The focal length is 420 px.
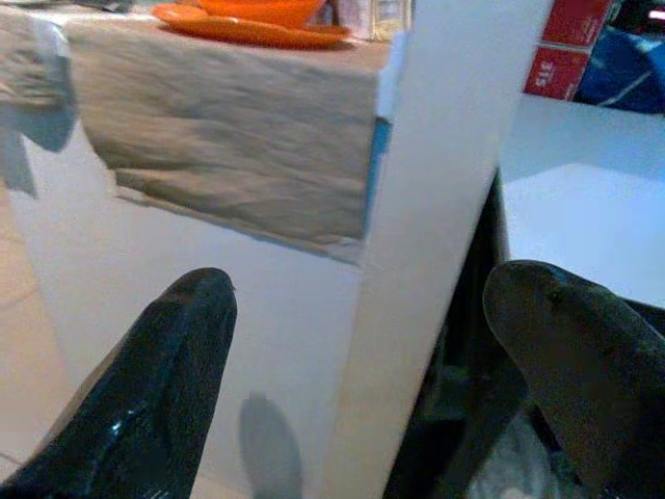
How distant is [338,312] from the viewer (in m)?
0.484

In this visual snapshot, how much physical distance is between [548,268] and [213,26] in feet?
1.293

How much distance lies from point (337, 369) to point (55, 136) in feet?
1.497

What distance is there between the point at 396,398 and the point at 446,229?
0.242 meters

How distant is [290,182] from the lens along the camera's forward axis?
1.337 ft

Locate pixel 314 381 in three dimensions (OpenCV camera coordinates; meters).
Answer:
(-0.023, 0.183, 0.564)

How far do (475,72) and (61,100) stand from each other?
1.463 ft

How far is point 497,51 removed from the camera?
11.59 inches

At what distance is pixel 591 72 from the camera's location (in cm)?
81.6

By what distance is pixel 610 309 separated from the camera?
0.072 meters

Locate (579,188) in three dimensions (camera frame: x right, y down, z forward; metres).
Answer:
(0.234, -0.053, 0.392)

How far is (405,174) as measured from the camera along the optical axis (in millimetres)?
361

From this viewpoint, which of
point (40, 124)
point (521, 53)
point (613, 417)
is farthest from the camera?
point (40, 124)

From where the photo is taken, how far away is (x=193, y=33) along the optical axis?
1.336ft

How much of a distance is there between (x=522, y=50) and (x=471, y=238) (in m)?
0.154

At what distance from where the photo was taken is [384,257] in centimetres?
41.1

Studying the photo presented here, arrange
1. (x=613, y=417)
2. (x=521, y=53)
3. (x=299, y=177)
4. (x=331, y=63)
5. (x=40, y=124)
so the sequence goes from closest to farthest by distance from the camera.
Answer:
(x=613, y=417), (x=521, y=53), (x=331, y=63), (x=299, y=177), (x=40, y=124)

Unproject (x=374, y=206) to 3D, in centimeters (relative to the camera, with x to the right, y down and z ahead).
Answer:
(4.0, -3.5, 38.9)

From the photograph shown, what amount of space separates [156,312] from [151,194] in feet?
1.530

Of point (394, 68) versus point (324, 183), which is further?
point (324, 183)

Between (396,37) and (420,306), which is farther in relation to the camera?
(420,306)

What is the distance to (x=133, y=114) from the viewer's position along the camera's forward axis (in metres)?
0.431
